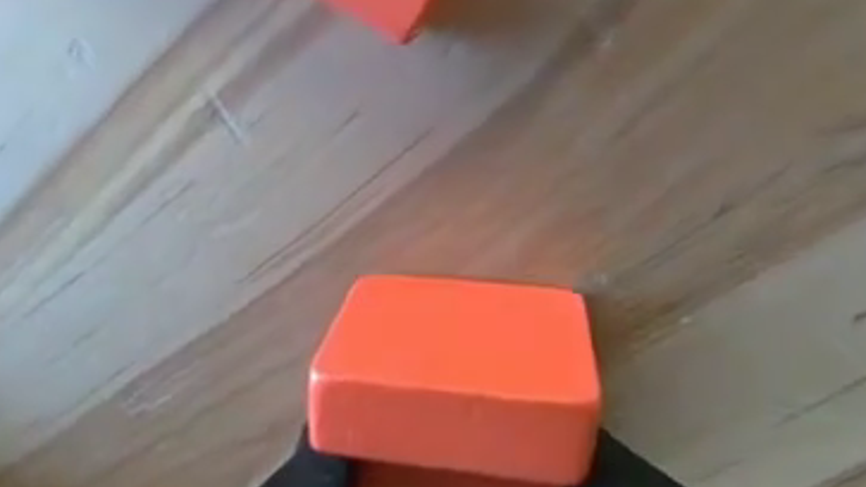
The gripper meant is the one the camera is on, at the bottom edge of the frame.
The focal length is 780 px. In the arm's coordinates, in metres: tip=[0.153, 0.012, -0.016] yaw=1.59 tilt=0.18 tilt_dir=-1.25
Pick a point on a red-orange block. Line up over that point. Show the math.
Red-orange block: at (454, 385)
Where the gripper would land: (458, 464)
Gap right in the picture: about 0.000 m
Gap up in the picture: about 0.024 m
Picture right, in the arm's axes = (cos(yaw), sin(yaw)) = (cos(1.59), sin(1.59)) = (-0.019, 1.000)
Picture up, in the arm's axes = (-sin(yaw), cos(yaw)) = (-1.000, -0.019)
Move = gap right * picture right + gap up * picture up = 0.000 * (-0.019, 1.000) + 0.024 * (-1.000, -0.019) = (-0.024, 0.000) m
New position = tip + move = (0.153, 0.012) + (-0.024, 0.000) = (0.129, 0.012) m
Distance to move = sqrt((-0.024)^2 + 0.000^2) = 0.024 m
Already lined up (within 0.02 m)? 0.024 >= 0.02, so no
